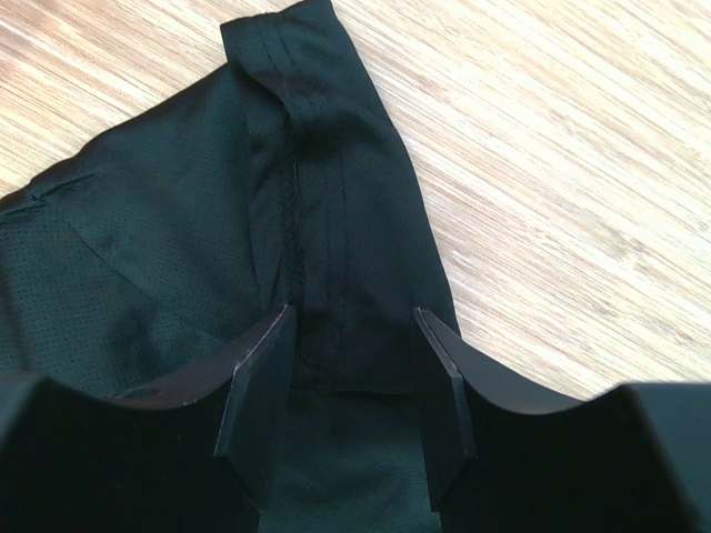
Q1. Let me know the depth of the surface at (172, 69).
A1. 14.6 cm.

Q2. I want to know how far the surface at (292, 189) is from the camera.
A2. 14.4 cm.

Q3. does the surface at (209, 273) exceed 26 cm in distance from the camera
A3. No.

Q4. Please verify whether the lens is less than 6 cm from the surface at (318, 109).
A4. No.

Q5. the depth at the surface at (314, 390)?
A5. 15.2 cm.

